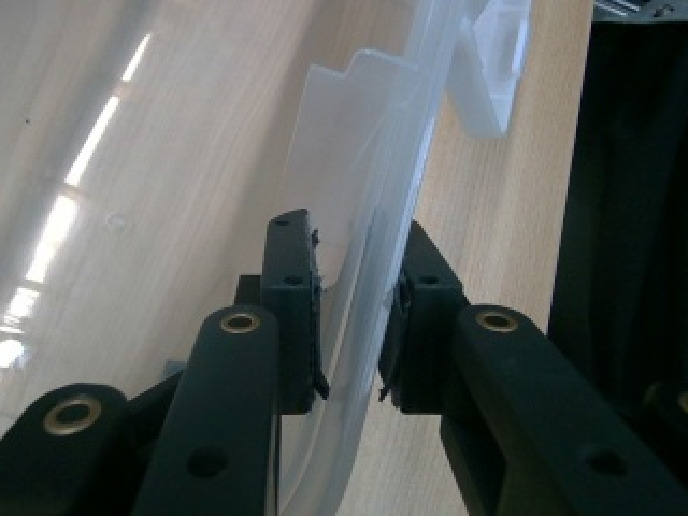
The spot at pixel x=198, y=63 appears at a camera distance of 0.186 m.
The spot at pixel x=667, y=54 appears at a camera distance of 0.267 m.
The spot at pixel x=216, y=345 appears at a camera distance of 0.065 m.
The spot at pixel x=18, y=46 appears at a camera distance of 0.171 m.
The spot at pixel x=121, y=317 appears at a camera distance of 0.155 m.
